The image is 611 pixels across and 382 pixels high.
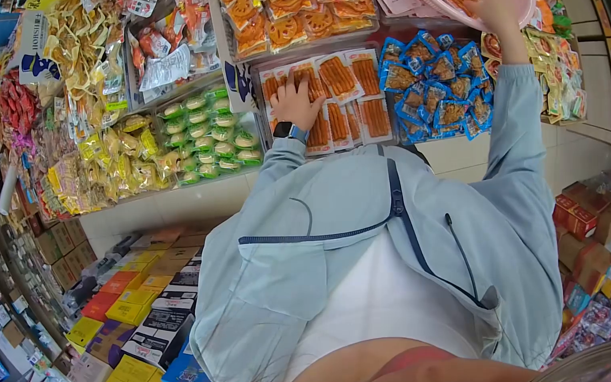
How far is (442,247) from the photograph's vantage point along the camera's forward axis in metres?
0.194

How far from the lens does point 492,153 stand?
0.307m

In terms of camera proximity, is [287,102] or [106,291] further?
[106,291]

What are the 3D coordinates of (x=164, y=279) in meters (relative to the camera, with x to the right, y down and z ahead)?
(-0.756, 0.484, 1.116)

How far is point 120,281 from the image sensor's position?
104.1 cm

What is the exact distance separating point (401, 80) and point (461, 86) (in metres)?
0.150

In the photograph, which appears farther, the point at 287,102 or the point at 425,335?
the point at 287,102

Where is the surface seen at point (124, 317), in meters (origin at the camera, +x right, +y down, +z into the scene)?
(-0.775, 0.553, 0.746)

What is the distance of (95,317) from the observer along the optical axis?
29.36 inches

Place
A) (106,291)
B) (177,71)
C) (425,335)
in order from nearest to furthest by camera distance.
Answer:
1. (425,335)
2. (177,71)
3. (106,291)

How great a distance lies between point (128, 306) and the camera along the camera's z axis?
2.680 feet

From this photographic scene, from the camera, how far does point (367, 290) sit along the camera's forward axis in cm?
18.5

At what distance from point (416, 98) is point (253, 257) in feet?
1.586

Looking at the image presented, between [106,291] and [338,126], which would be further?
[106,291]

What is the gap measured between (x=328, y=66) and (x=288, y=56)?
0.096 metres

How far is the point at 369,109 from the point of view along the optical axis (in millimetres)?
530

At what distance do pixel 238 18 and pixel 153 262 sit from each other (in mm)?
1408

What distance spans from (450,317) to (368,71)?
51.3 cm

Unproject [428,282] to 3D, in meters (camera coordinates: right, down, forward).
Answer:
(0.100, 0.075, 0.174)

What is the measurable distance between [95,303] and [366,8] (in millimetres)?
1588

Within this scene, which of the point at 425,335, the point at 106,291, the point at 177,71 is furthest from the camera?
the point at 106,291

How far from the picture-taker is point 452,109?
485 mm

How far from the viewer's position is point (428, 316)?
0.156 metres
